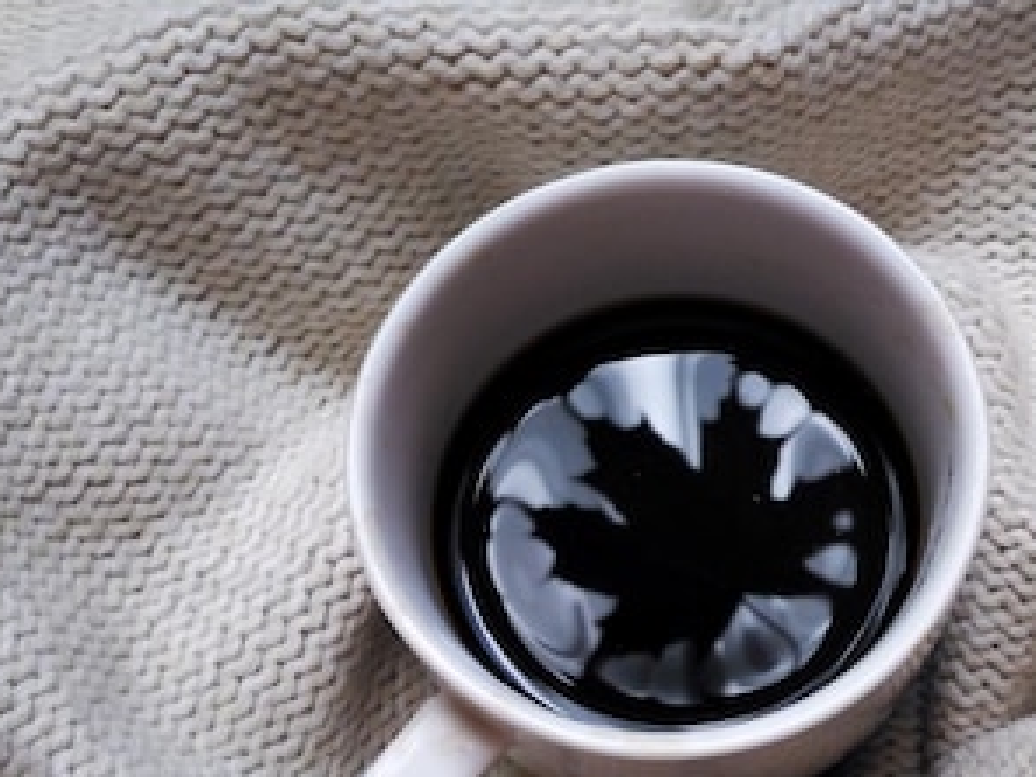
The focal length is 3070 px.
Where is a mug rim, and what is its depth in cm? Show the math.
Location: (712, 733)
Opposite edges: (348, 502), (985, 481)
Size in pixels = √((985 - 348)² + (502 - 481)²) = 637 px
True size ≈ 8.1 cm
Distance from the camera = focal length × true size / size in pixels = 3070 × 8.1 / 637 = 39.0 cm
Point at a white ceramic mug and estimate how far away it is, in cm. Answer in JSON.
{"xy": [407, 439], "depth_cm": 41.8}
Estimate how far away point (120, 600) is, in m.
0.437
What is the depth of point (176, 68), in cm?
43.4
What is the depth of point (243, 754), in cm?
43.4
